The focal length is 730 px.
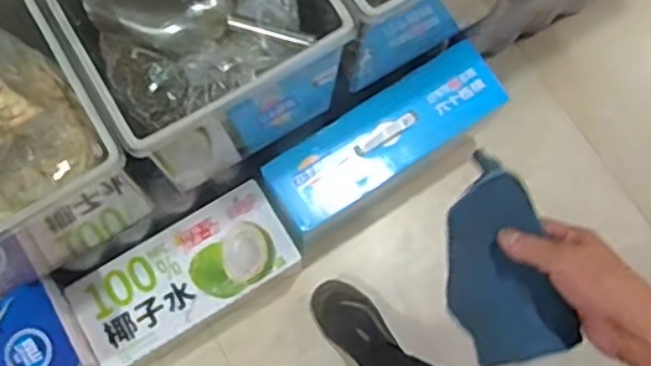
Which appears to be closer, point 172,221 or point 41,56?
point 41,56

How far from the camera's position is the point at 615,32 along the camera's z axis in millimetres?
1574

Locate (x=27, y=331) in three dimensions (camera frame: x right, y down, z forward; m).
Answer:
(-0.450, 0.223, 1.094)

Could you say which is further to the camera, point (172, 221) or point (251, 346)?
point (251, 346)

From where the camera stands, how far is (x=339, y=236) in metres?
1.398

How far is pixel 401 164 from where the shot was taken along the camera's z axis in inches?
48.25

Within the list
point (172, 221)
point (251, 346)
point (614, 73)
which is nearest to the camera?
point (172, 221)

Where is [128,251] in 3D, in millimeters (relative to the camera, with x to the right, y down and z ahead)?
(-330, 112, 1210)

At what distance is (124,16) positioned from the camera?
0.891m

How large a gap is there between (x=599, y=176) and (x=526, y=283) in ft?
3.114

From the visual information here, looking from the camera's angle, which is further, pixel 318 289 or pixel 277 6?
pixel 318 289

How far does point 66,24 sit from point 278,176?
0.479 metres

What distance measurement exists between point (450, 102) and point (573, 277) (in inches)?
28.45

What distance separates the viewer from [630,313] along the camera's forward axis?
497mm

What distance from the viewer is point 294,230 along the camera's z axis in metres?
1.232

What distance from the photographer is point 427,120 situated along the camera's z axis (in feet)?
4.030

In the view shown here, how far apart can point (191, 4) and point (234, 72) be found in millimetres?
99

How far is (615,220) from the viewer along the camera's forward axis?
1432mm

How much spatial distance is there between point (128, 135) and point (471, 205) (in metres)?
0.391

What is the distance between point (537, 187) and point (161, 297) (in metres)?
0.753

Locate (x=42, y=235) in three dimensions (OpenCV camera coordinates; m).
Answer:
(-0.471, 0.085, 1.198)

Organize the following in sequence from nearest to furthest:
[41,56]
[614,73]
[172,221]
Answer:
[41,56] < [172,221] < [614,73]

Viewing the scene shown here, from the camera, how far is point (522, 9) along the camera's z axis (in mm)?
1261
